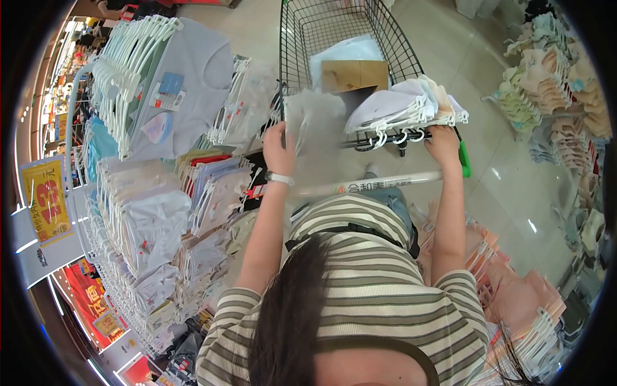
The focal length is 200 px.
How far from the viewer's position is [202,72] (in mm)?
308

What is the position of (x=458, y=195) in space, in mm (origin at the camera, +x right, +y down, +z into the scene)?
(305, 17, 344)

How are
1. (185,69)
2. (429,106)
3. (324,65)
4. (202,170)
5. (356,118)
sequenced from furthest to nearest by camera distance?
(324,65)
(202,170)
(356,118)
(429,106)
(185,69)

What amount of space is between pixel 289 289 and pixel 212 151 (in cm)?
73.0

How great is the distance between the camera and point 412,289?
19.9 centimetres

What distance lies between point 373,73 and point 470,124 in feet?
2.87

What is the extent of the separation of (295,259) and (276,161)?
0.26 metres

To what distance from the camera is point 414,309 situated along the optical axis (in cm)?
17.6

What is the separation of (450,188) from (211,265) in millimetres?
1174

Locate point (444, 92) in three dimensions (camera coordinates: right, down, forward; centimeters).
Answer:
(33.3, -24.6, 39.0)

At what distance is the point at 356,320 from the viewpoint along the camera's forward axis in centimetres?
17.1

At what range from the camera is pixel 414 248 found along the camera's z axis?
1.198ft

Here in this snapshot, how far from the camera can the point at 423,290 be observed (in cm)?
19.8

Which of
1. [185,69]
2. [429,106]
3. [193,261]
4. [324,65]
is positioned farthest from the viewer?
[324,65]

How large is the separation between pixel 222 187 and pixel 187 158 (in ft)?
0.57

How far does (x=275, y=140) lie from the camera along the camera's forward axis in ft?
1.40

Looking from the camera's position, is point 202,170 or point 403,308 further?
point 202,170

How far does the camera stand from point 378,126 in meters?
0.46

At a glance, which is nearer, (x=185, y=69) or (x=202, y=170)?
(x=185, y=69)

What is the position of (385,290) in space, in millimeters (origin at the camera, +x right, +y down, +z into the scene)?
(82, 119, 199)

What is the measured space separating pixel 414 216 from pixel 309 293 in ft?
4.33

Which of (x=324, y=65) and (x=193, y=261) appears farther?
(x=324, y=65)

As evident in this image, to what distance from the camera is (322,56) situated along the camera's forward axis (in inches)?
33.32
